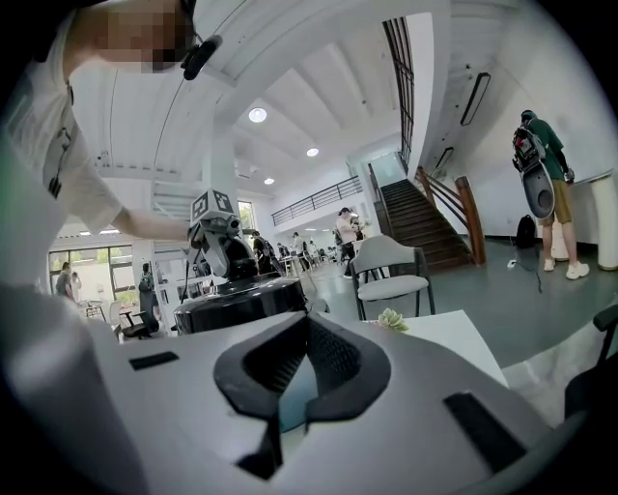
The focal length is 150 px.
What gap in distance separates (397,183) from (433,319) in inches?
237.45

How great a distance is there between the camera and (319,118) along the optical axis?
4.974 meters

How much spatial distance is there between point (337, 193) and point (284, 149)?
3299 mm

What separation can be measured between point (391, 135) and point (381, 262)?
6.891m

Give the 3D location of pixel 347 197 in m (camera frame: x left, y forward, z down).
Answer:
(-1.704, 6.210, -1.988)

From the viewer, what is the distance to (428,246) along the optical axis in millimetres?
2304

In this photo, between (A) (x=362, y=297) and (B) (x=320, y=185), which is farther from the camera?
(B) (x=320, y=185)

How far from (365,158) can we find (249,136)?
5.013 m

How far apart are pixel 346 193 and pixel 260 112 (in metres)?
4.547

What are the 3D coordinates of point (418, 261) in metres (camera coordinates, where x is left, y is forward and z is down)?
(-0.779, 0.889, 0.135)

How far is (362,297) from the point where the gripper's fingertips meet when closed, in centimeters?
83.0

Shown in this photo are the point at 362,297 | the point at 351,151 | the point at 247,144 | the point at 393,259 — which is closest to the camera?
the point at 362,297

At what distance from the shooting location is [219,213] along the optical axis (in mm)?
264

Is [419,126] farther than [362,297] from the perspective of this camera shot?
Yes

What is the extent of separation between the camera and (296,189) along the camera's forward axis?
738.8 centimetres

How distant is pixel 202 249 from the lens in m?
0.243

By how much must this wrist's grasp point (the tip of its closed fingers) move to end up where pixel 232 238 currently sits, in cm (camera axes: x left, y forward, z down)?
(16.2, 19.4, -6.2)

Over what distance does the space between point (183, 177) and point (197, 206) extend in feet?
9.758

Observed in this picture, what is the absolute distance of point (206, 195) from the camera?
25.6 cm

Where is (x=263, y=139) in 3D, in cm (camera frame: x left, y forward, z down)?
(189.9, 520.8, -428.4)

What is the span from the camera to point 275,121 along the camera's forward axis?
14.953ft

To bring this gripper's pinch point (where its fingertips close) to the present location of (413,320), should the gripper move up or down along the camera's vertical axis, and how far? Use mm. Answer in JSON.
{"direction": "down", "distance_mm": 197}

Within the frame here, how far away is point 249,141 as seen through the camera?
5.039 meters

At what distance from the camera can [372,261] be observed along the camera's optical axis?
112.2 cm

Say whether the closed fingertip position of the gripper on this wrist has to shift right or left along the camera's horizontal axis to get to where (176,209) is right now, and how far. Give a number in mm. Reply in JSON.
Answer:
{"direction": "left", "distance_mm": 1562}

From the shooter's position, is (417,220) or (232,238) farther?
(417,220)

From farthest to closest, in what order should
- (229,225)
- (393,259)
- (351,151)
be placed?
(351,151) → (393,259) → (229,225)
